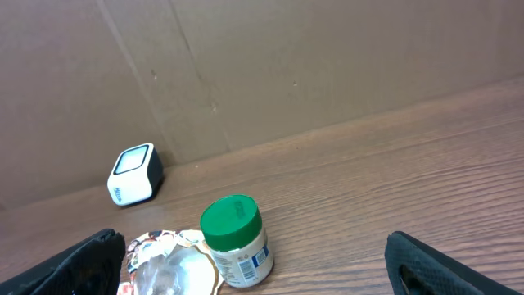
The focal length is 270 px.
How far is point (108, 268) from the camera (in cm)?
8.7
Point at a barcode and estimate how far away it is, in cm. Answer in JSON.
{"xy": [246, 265], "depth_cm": 28.0}
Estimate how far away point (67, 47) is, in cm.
57.8
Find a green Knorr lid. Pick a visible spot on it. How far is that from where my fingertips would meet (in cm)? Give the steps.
Where the fingertips would meet: pixel (259, 244), depth ~ 9.5 cm
Green Knorr lid: pixel (230, 220), depth ~ 28.1 cm
Ahead = object depth - fingertip depth = 28.1 - 9.5 = 18.6 cm
Right of the fingertips ~ -3.1 cm
Down from the fingertips ~ 4.3 cm
Total distance = sqrt(ahead**2 + right**2 + down**2) = sqrt(18.6**2 + (-3.1)**2 + 4.3**2) = 19.3 cm
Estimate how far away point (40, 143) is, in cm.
69.7
